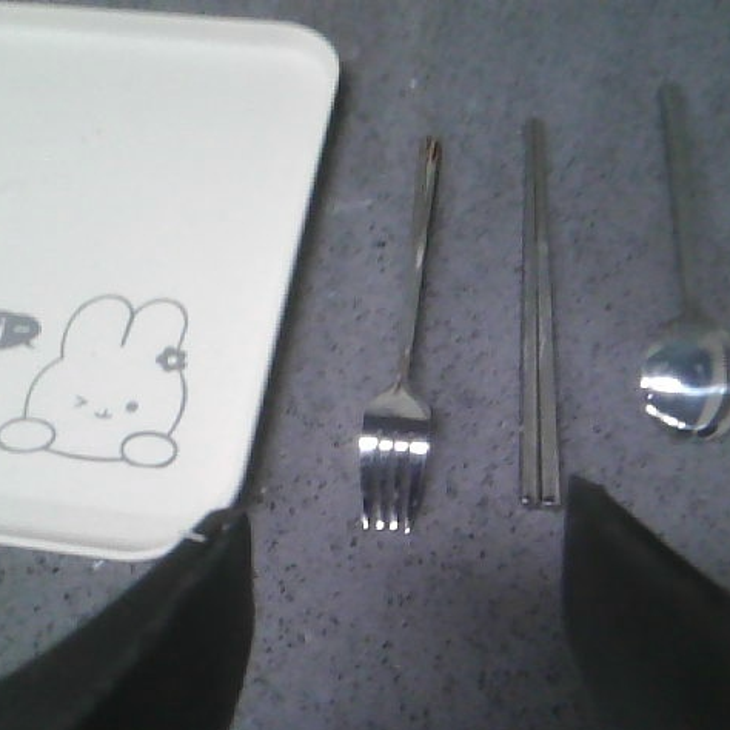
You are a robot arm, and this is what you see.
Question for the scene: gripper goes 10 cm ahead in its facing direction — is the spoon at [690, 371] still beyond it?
yes
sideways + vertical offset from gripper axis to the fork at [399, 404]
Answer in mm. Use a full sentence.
The sideways and vertical offset from the gripper's axis to the fork at [399, 404] is 3 mm left and 47 mm down.
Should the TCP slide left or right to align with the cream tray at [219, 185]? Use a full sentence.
For alignment with the cream tray at [219, 185], the direction of travel is left.
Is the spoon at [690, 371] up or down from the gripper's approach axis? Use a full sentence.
In the end effector's frame, the vertical direction toward the spoon at [690, 371] is down.
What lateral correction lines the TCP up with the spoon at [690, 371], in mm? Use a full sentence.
The sideways correction needed to align the end effector with the spoon at [690, 371] is 107 mm right.
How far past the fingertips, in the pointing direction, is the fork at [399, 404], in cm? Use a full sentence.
For the fingertips to be even with the fork at [399, 404], the arm must advance 16.1 cm.
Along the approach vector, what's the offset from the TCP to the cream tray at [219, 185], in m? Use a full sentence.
In the gripper's forward direction, the gap from the tips to the cream tray at [219, 185] measures 0.241 m.
